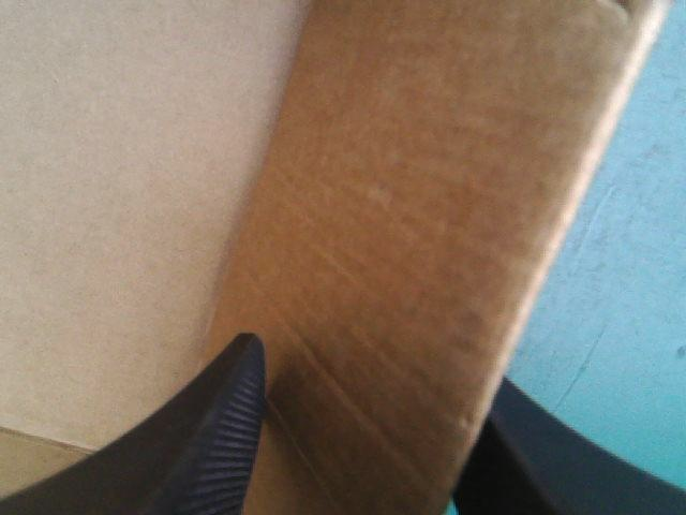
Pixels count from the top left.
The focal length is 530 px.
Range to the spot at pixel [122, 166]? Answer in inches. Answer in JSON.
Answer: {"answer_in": 6.8}
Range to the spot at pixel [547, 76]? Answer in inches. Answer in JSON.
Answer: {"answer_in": 3.1}
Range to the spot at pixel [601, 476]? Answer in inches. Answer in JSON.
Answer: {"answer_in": 2.7}
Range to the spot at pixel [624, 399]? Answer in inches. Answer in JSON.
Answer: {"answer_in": 7.8}
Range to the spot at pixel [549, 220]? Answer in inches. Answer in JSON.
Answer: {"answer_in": 2.9}
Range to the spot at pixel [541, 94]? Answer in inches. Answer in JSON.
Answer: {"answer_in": 3.1}
